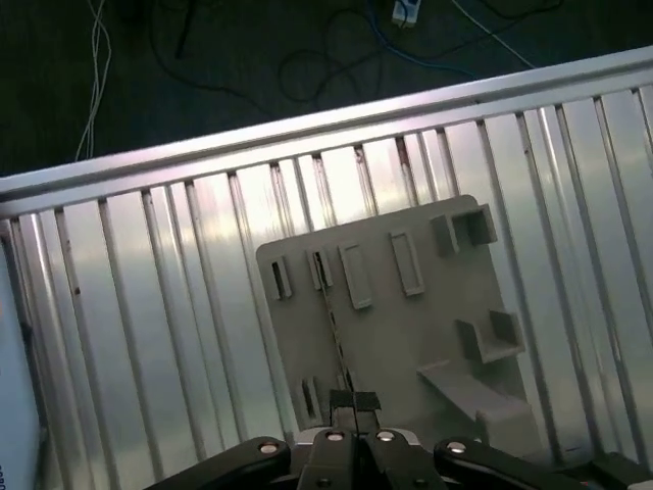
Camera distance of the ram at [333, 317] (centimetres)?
about 35.8 cm
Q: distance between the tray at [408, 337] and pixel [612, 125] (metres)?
about 0.284 m
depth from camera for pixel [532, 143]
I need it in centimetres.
about 38.2 cm
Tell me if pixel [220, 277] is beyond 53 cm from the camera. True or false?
false
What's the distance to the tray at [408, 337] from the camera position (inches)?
about 14.2 in
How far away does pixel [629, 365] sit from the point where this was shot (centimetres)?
about 37.5 cm
